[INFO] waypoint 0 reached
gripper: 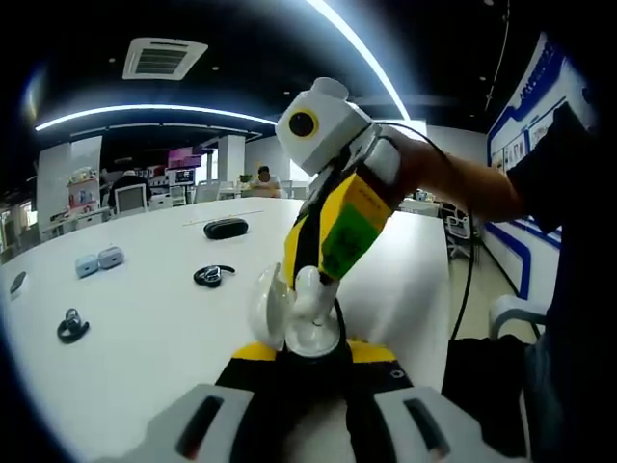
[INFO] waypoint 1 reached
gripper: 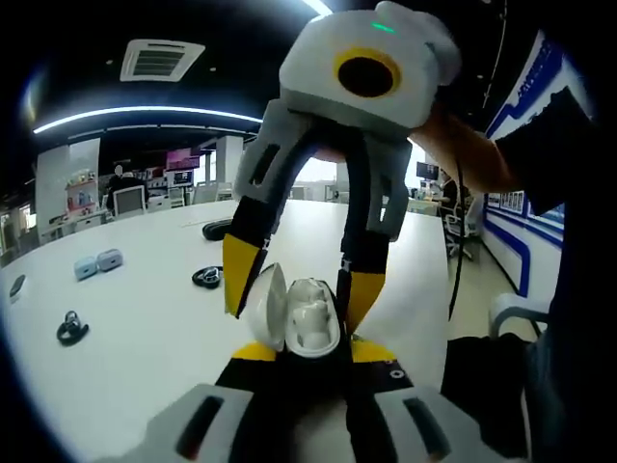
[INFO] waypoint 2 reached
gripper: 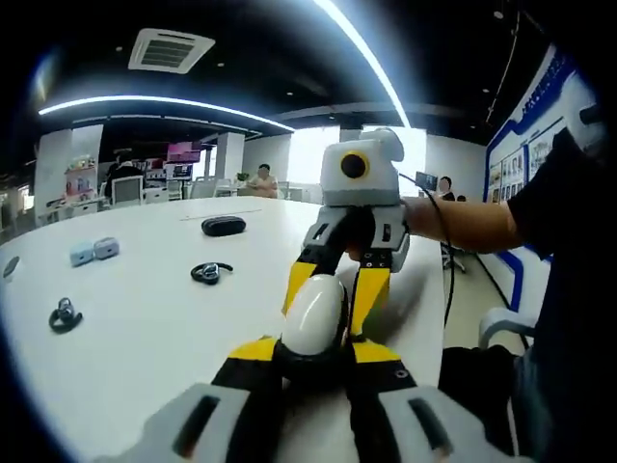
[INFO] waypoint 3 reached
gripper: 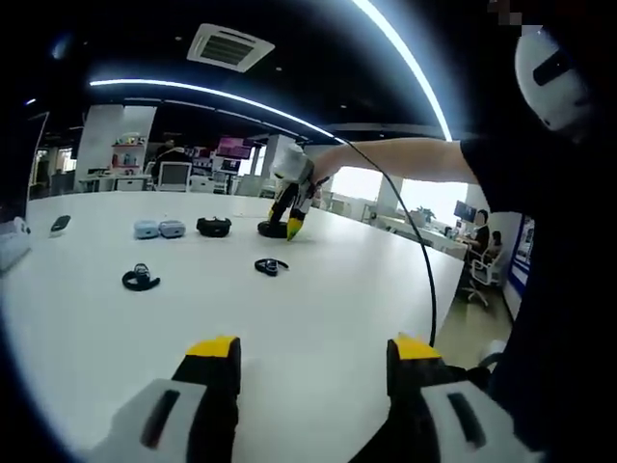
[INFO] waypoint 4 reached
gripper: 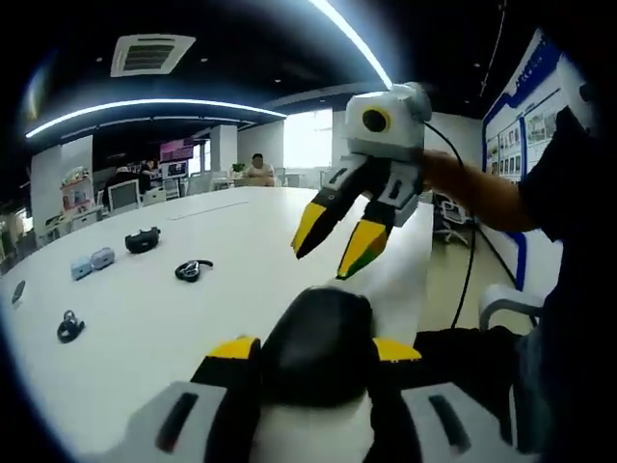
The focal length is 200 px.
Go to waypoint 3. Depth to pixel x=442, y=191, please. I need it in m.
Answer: ~3.767 m.
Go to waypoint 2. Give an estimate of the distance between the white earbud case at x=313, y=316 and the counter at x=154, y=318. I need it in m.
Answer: ~0.133 m.
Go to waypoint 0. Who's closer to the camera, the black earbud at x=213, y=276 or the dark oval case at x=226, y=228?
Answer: The black earbud.
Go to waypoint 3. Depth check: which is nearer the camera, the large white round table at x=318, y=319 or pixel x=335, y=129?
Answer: The large white round table at x=318, y=319.
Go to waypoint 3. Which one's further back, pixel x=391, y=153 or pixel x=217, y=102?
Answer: Pixel x=217, y=102.
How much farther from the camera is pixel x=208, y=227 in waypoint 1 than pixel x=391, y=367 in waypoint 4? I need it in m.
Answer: 0.281 m.
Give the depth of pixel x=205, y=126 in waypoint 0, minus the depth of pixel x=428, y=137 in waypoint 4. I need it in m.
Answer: 0.799 m.
